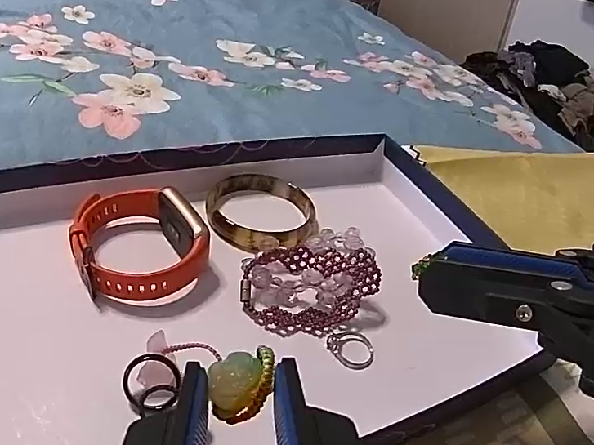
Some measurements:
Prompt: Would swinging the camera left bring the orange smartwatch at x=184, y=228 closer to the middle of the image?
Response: Yes

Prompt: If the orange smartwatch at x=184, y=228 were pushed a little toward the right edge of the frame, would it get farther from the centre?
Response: No

